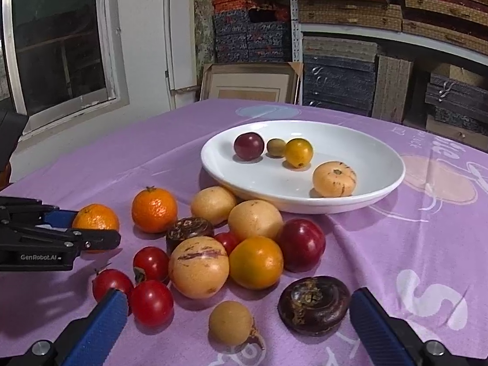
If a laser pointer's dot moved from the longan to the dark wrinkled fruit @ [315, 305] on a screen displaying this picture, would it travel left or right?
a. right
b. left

a

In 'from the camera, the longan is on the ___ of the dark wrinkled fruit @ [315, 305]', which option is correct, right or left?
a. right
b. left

b

